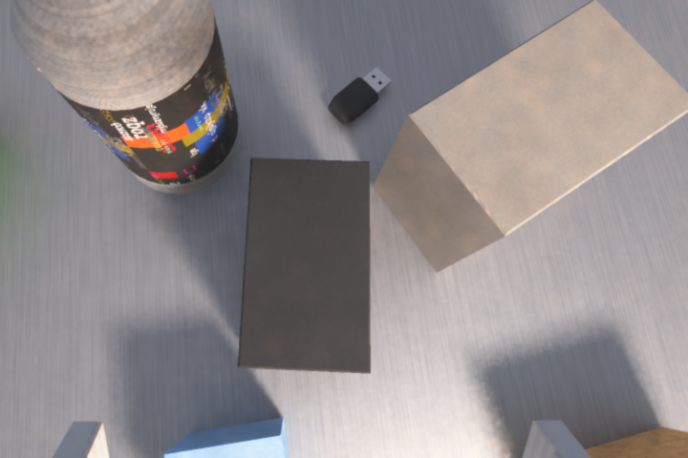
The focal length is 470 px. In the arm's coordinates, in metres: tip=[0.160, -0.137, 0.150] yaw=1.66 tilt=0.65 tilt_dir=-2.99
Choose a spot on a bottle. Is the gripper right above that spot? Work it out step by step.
Bottle: at (140, 81)
Where the gripper would land if it went straight down: (303, 389)
Gap right in the image ≈ -0.054 m
Gap up in the image ≈ 0.102 m
Image right, in the arm's axes = (cos(yaw), sin(yaw)) = (cos(1.66), sin(1.66)) = (-0.089, 0.996)
Image up, in the arm's axes = (-sin(yaw), cos(yaw)) = (-0.996, -0.089)
Move = gap right · image right + gap up · image up = -0.054 · (-0.089, 0.996) + 0.102 · (-0.996, -0.089) = (-0.097, -0.063) m
Target = tip + move = (0.160, -0.137) + (-0.097, -0.063) = (0.063, -0.200) m
Distance to move = √((-0.097)² + (-0.063)²) = 0.116 m
Lined up (within 0.02 m)? 0.116 ≥ 0.02, so no
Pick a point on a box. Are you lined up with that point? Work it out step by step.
Box: at (307, 267)
Where the gripper would land if it went straight down: (303, 389)
Gap right in the image ≈ 0.000 m
Gap up in the image ≈ 0.048 m
Image right, in the arm's axes = (cos(yaw), sin(yaw)) = (cos(1.66), sin(1.66)) = (-0.089, 0.996)
Image up, in the arm's axes = (-sin(yaw), cos(yaw)) = (-0.996, -0.089)
Move = gap right · image right + gap up · image up = 0.000 · (-0.089, 0.996) + 0.048 · (-0.996, -0.089) = (-0.048, -0.004) m
Target = tip + move = (0.160, -0.137) + (-0.048, -0.004) = (0.112, -0.141) m
Distance to move = √((-0.048)² + (-0.004)²) = 0.048 m
Lined up (within 0.02 m)? 0.048 ≥ 0.02, so no
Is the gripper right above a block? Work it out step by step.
Block: at (524, 134)
Where the gripper would land if it went straight down: (303, 389)
Gap right in the image ≈ 0.079 m
Gap up in the image ≈ 0.095 m
Image right, in the arm's axes = (cos(yaw), sin(yaw)) = (cos(1.66), sin(1.66)) = (-0.089, 0.996)
Image up, in the arm's axes = (-sin(yaw), cos(yaw)) = (-0.996, -0.089)
Move = gap right · image right + gap up · image up = 0.079 · (-0.089, 0.996) + 0.095 · (-0.996, -0.089) = (-0.102, 0.070) m
Target = tip + move = (0.160, -0.137) + (-0.102, 0.070) = (0.058, -0.067) m
Distance to move = √((-0.102)² + 0.070²) = 0.124 m
Lined up (within 0.02 m)? 0.124 ≥ 0.02, so no
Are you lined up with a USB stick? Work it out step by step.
USB stick: at (358, 96)
Where the gripper would land if it went straight down: (303, 389)
Gap right in the image ≈ 0.031 m
Gap up in the image ≈ 0.153 m
Image right, in the arm's axes = (cos(yaw), sin(yaw)) = (cos(1.66), sin(1.66)) = (-0.089, 0.996)
Image up, in the arm's axes = (-sin(yaw), cos(yaw)) = (-0.996, -0.089)
Move = gap right · image right + gap up · image up = 0.031 · (-0.089, 0.996) + 0.153 · (-0.996, -0.089) = (-0.155, 0.017) m
Target = tip + move = (0.160, -0.137) + (-0.155, 0.017) = (0.005, -0.120) m
Distance to move = √((-0.155)² + 0.017²) = 0.156 m
Lined up (within 0.02 m)? 0.156 ≥ 0.02, so no
